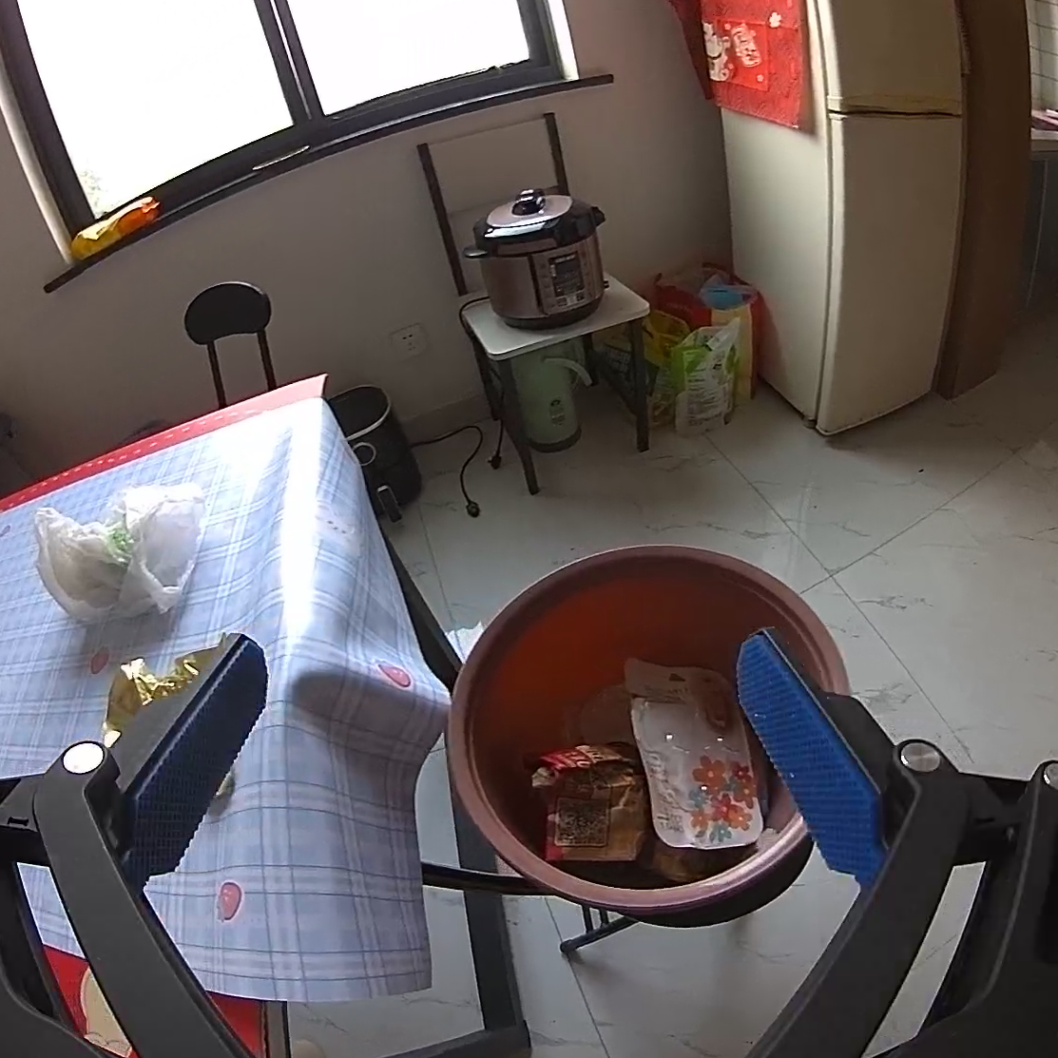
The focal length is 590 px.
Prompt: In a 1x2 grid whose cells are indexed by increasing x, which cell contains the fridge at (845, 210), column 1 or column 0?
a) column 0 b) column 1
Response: b)

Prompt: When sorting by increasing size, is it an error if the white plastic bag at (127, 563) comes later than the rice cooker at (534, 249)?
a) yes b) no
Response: a)

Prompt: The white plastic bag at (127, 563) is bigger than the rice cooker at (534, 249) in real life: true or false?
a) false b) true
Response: a)

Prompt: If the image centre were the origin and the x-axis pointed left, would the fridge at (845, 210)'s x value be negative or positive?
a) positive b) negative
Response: b)

